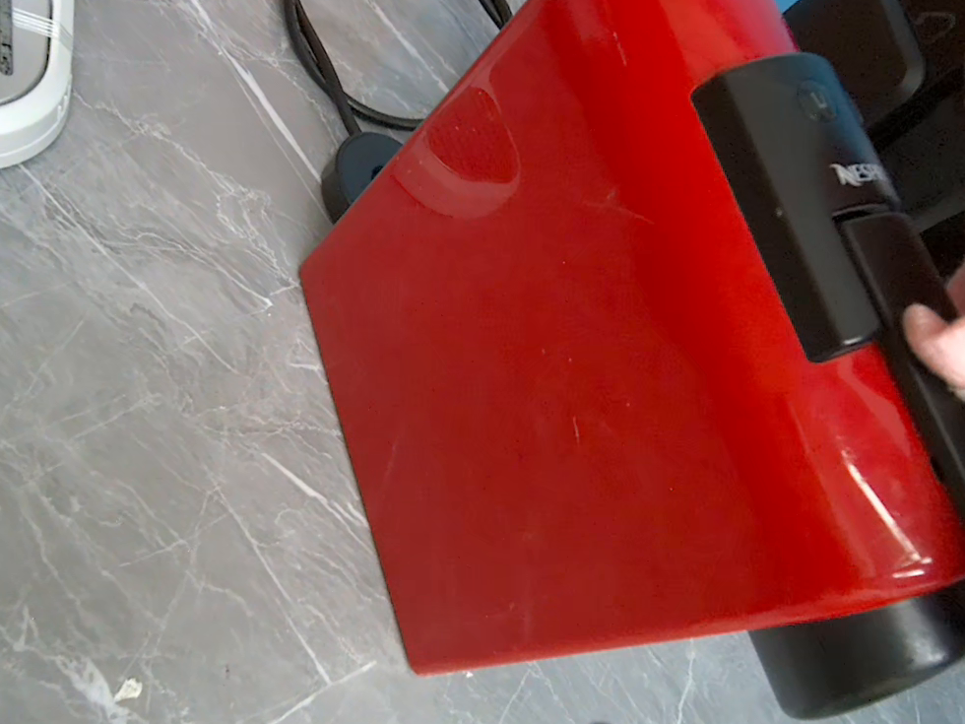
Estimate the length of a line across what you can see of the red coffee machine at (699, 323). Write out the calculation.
True size ≈ 20.8 cm
Edge pixels: (343, 426), (927, 258)
Apparent size = √((927 - 343)² + (426 - 258)²) = 608 px
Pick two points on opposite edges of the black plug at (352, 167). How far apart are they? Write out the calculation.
True size ≈ 4.8 cm
Edge pixels: (323, 202), (382, 133)
Apparent size = √((382 - 323)² + (202 - 133)²) = 91 px
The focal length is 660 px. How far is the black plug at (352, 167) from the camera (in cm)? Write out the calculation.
Distance from the camera = focal length × true size / apparent size = 660 × 4.8 / 91 = 34.8 cm
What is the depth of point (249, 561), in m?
0.25
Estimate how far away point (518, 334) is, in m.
0.21
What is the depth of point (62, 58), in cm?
25.7
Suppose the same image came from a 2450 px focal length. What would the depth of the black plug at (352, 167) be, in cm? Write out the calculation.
Distance from the camera = focal length × true size / apparent size = 2450 × 4.8 / 91 = 129.2 cm
